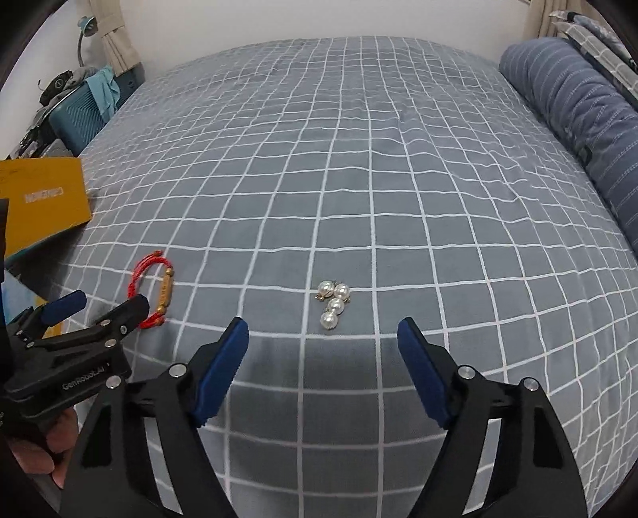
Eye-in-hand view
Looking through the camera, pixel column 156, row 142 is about 37.7 centimetres away.
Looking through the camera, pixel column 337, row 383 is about 14.0 centimetres away.
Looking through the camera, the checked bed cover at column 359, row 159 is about 27.5 centimetres away.
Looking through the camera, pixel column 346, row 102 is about 37.9 centimetres away.
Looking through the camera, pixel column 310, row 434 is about 12.2 centimetres away.
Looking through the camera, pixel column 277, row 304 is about 17.4 centimetres away.
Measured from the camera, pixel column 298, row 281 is 18.4 centimetres away.
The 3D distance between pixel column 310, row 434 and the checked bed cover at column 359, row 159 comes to 27.7 centimetres.
